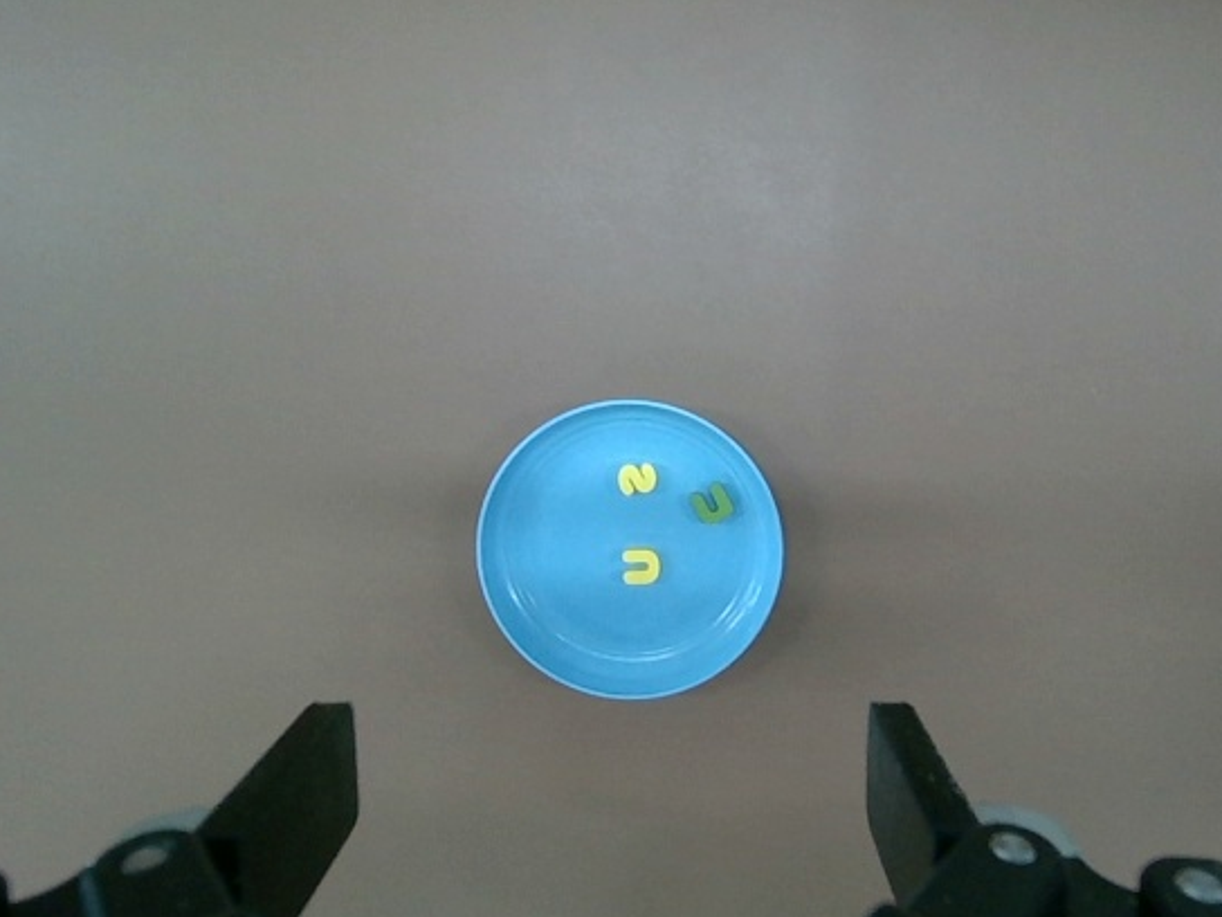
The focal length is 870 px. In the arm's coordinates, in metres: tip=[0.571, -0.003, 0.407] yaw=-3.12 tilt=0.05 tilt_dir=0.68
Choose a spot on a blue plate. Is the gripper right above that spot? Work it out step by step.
Blue plate: at (630, 527)
Where the gripper would land: (678, 417)
Offset right in the picture: about -0.034 m
Offset up in the picture: about -0.075 m
Picture right, in the arm's axes = (cos(yaw), sin(yaw)) = (cos(-3.12), sin(-3.12)) = (-1.000, -0.022)
Picture up, in the arm's axes = (-sin(yaw), cos(yaw)) = (0.022, -1.000)
Move = offset right * picture right + offset up * picture up = -0.034 * (-1.000, -0.022) + (-0.075) * (0.022, -1.000) = (0.032, 0.076) m
Target = tip + move = (0.571, -0.003) + (0.032, 0.076) = (0.603, 0.073) m
Length of the move = sqrt(0.032^2 + 0.076^2) = 0.082 m
Lined up (within 0.02 m)? 0.082 >= 0.02, so no
